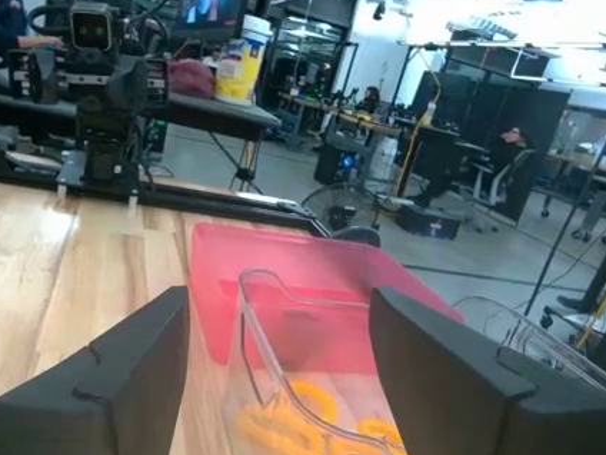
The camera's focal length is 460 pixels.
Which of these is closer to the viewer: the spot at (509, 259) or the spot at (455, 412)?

spot at (455, 412)

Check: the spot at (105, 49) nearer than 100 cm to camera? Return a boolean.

true

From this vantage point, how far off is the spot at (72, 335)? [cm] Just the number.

37

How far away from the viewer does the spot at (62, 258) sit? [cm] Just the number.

48

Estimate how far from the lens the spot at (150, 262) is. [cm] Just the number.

54

